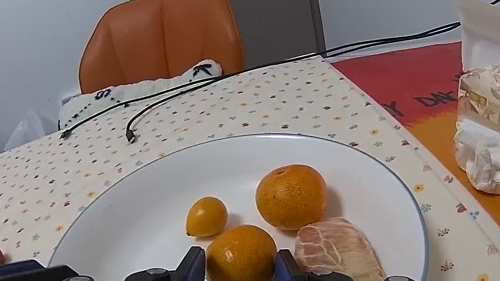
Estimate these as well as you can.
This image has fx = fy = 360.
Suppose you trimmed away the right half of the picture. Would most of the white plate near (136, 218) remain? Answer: yes
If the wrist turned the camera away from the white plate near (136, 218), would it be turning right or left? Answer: right
